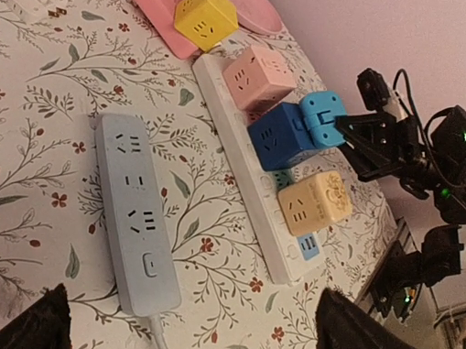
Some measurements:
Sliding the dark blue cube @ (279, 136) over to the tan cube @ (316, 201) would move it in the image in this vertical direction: down.
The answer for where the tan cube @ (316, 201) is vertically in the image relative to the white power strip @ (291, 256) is up.
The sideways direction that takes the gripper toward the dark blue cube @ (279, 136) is right.
